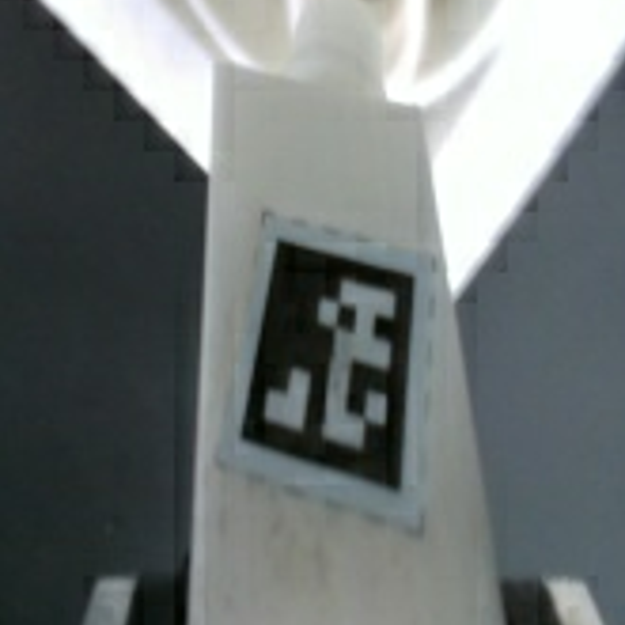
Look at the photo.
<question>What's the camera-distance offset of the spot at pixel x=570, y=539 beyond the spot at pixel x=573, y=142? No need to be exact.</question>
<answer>67 mm</answer>
